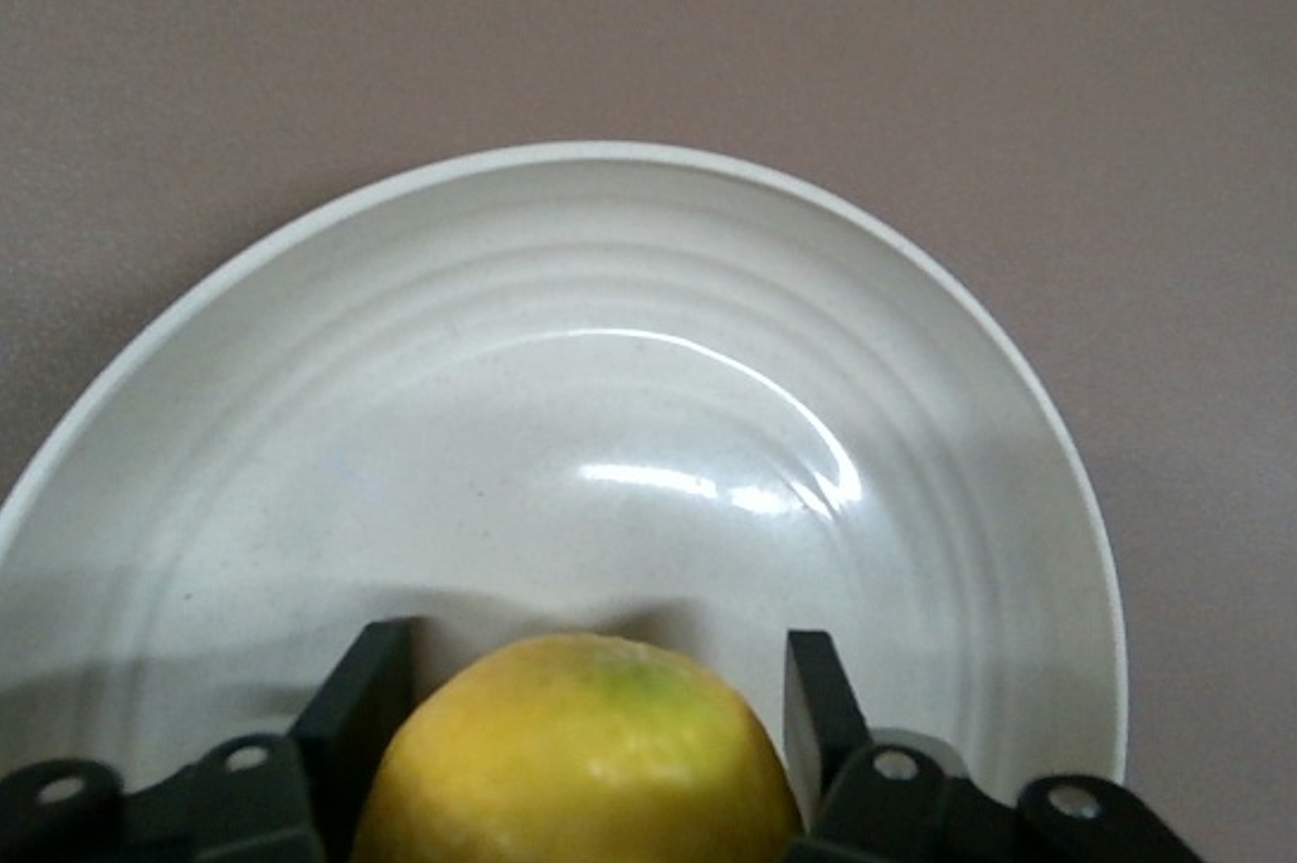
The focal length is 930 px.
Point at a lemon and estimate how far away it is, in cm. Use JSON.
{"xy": [587, 766], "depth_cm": 11.5}
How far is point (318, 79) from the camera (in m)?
0.159
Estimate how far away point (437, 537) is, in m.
0.153
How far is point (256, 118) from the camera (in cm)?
15.5
